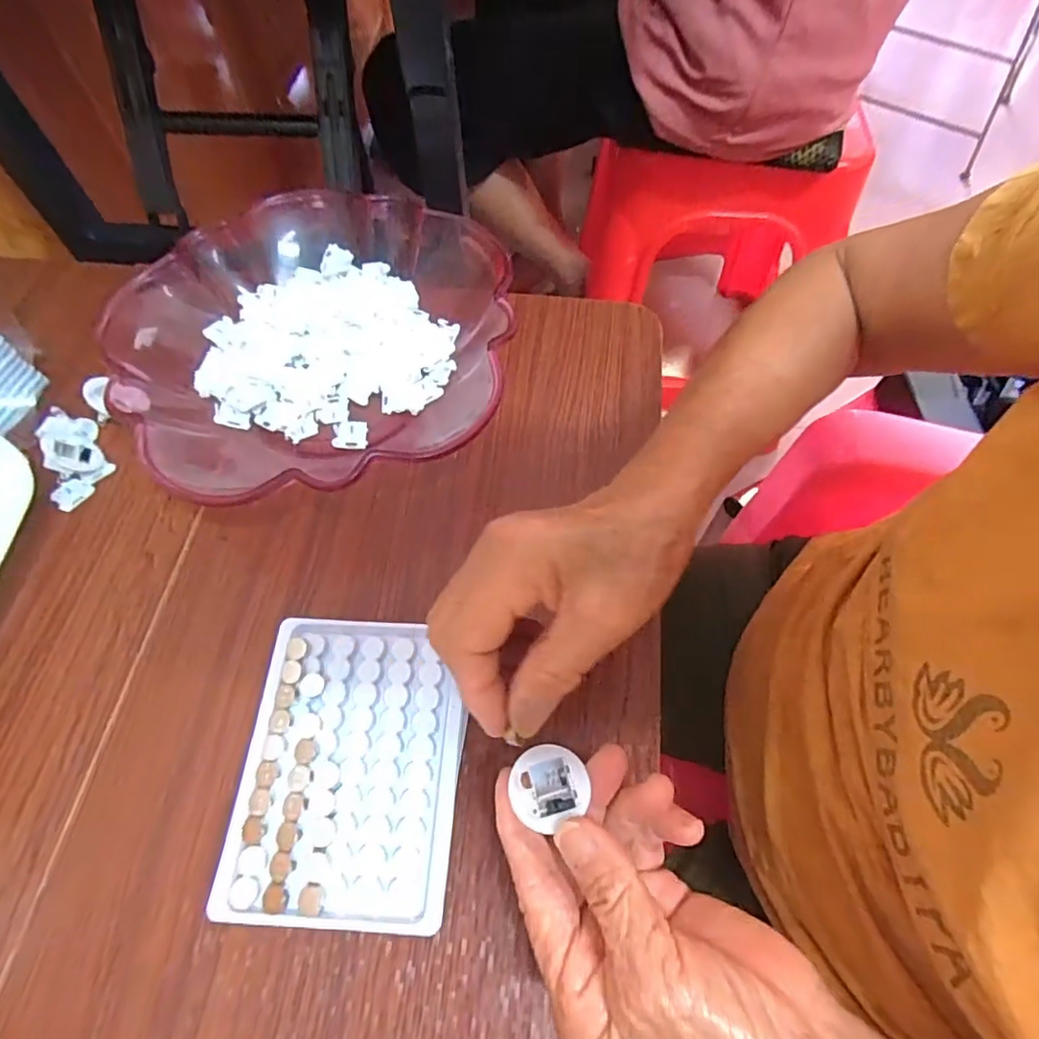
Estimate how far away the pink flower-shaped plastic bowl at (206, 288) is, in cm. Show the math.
Edge pixels: (98, 325), (512, 325)
Actual size: about 26.9 cm
Apparent size = 512 - 98 = 414 px
Focal length: about 580 px
Distance from the camera = focal length * actual size / apparent size = 580 * 26.9 / 414 = 37.7 cm
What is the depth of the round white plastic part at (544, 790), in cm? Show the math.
Edge pixels: (549, 744), (549, 835)
Actual size: about 3.8 cm
Apparent size = 835 - 744 = 91 px
Distance from the camera = focal length * actual size / apparent size = 580 * 3.8 / 91 = 24.2 cm
